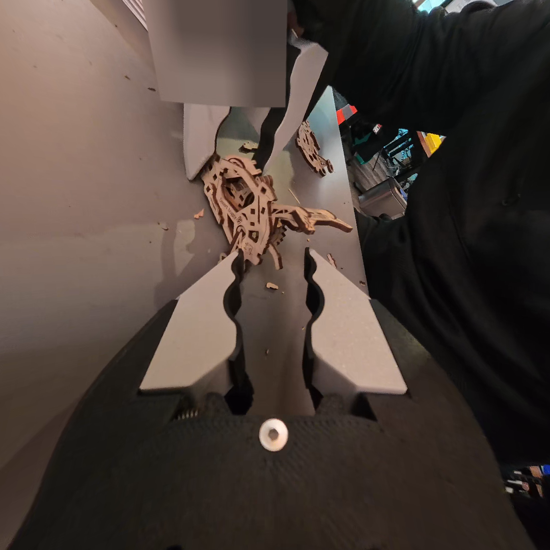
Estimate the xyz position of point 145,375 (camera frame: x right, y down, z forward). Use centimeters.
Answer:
(-3.6, 2.8, 6.5)

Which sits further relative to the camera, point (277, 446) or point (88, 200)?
point (88, 200)

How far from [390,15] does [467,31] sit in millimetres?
102

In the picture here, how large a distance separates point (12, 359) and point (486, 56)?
489 mm

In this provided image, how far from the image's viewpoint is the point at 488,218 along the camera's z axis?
0.768 ft

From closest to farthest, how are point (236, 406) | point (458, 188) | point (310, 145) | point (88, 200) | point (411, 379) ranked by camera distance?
point (411, 379) < point (88, 200) < point (236, 406) < point (458, 188) < point (310, 145)

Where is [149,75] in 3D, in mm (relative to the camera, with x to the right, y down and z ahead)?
(-89, -142, 164)

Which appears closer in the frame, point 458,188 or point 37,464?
point 37,464

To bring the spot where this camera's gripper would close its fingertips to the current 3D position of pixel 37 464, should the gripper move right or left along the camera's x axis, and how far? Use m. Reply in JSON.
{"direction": "left", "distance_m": 0.081}

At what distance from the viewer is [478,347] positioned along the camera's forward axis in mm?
228

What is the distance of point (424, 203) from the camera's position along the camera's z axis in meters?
0.289

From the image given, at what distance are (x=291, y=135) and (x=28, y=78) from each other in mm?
144

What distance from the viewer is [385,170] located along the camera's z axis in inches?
150.30

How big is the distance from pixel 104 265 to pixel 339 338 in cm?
11.1

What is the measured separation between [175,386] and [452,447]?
0.221 feet

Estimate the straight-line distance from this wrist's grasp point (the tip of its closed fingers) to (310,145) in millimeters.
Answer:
241

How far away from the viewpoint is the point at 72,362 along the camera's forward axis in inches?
3.63

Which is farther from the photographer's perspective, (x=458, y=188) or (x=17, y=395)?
(x=458, y=188)

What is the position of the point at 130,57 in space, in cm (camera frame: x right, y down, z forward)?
(-9.9, -14.8, 15.7)

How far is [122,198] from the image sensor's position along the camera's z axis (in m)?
0.125

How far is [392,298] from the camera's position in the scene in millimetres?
284

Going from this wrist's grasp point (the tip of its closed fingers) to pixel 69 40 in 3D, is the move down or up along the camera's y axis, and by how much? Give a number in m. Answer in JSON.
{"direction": "up", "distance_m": 0.118}

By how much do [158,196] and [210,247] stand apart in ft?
0.143

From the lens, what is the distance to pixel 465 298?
235 millimetres

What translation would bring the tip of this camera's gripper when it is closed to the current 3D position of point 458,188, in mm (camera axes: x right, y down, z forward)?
(210, -84, 112)

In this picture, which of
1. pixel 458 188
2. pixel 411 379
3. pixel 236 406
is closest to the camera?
pixel 411 379

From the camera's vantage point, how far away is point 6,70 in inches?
4.19
